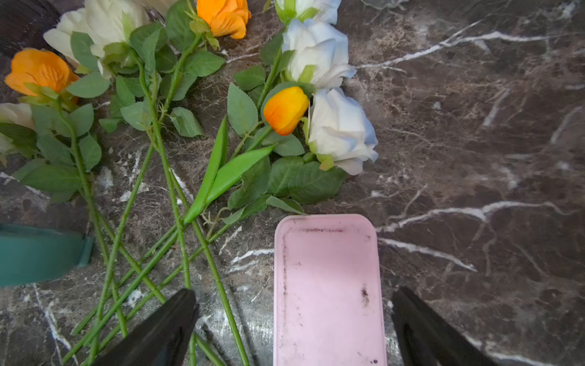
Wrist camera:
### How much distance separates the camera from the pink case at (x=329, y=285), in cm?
17.6

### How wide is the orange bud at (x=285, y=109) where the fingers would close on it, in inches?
1.4

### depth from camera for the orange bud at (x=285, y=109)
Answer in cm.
19.4

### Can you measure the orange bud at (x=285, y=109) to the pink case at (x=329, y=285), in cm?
15.3

